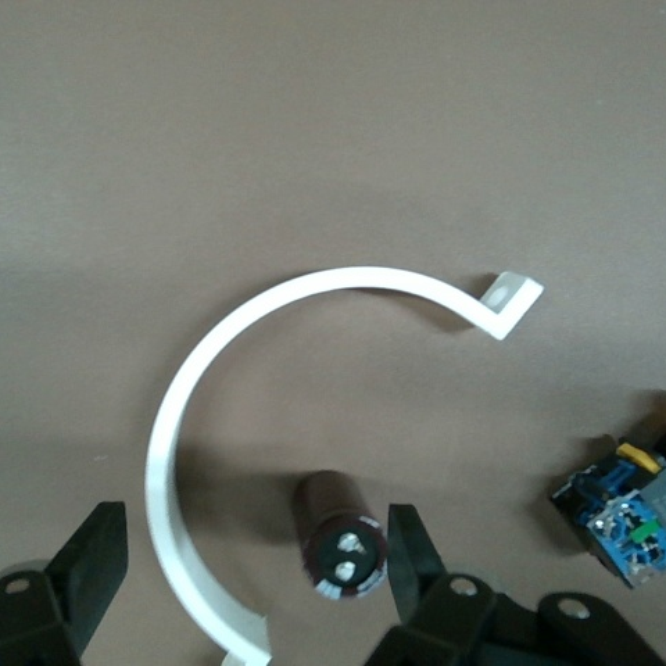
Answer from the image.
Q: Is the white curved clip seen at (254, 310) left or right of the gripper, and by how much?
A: left: 0.2 cm
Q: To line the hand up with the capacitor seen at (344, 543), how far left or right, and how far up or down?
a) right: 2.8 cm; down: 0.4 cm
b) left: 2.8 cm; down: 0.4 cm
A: a
